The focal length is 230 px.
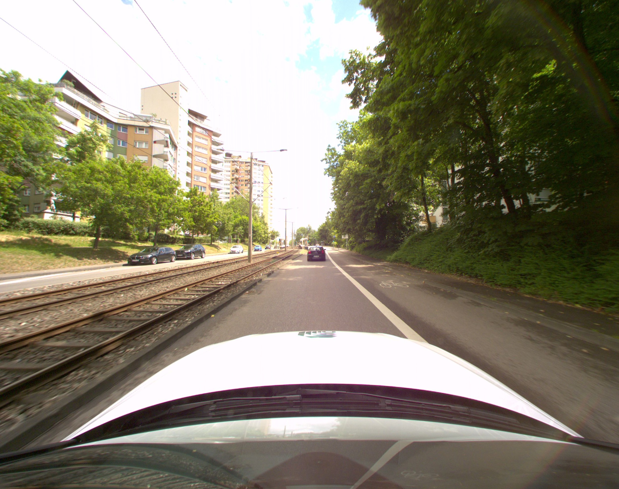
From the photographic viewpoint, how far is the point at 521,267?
702 centimetres

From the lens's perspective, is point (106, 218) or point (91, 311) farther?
point (106, 218)

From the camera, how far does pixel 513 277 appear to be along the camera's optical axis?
7130 millimetres

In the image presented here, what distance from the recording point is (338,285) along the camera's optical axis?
28.4ft

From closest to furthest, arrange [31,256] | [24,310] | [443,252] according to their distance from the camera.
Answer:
[24,310] → [443,252] → [31,256]

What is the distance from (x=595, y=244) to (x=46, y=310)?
14.5 meters

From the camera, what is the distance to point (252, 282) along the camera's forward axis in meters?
8.89

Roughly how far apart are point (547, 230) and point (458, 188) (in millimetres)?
2791

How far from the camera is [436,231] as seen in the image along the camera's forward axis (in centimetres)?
1485

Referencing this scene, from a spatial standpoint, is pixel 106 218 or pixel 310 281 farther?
pixel 106 218

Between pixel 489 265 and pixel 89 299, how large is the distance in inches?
505

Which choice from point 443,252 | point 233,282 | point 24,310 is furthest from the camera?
point 443,252

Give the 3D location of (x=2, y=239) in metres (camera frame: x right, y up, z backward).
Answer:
(-24.68, 0.31, -18.37)

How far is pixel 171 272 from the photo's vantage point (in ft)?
43.7

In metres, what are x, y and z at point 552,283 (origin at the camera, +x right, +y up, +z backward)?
(6.14, -1.02, -5.97)

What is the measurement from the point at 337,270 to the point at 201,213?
29.9 meters

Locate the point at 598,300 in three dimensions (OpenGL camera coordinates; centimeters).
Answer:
(605, -121, -492)

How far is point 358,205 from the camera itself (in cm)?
2006

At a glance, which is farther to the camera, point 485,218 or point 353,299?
point 485,218

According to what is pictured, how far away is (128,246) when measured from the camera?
25014mm

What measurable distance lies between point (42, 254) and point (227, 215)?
99.9ft

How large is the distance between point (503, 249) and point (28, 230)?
114 feet

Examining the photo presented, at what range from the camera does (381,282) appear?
9.19 meters
